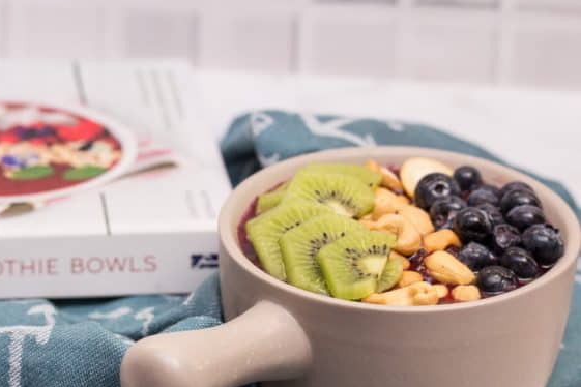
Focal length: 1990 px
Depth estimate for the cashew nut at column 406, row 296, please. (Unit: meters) Its depth is about 0.703 meters.
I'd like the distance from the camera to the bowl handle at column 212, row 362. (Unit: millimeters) Approximately 668 millimeters.
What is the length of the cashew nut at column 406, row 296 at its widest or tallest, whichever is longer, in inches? around 1.0 inches
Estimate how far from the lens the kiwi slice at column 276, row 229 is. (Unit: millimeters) Roughly 731 millimeters from the viewpoint.
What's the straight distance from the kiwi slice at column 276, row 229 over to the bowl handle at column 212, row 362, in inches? Approximately 3.2 inches.
